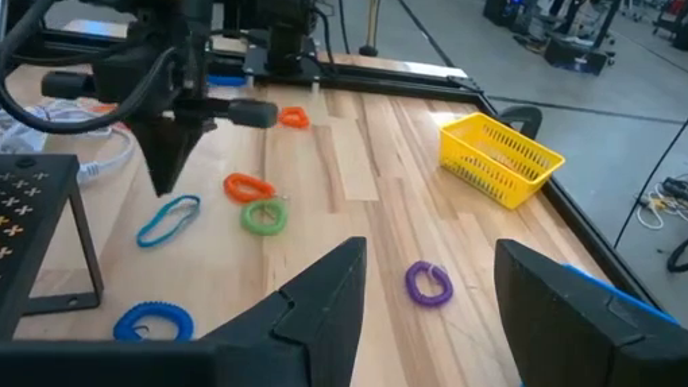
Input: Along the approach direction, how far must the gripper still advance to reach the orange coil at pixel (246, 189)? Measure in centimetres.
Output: The orange coil at pixel (246, 189) is 36.1 cm ahead.
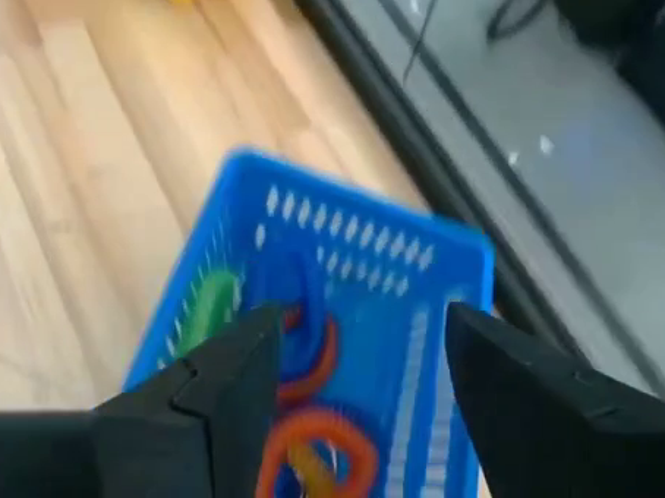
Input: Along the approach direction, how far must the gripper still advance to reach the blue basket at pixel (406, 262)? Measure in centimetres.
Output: The blue basket at pixel (406, 262) is 9.4 cm ahead.
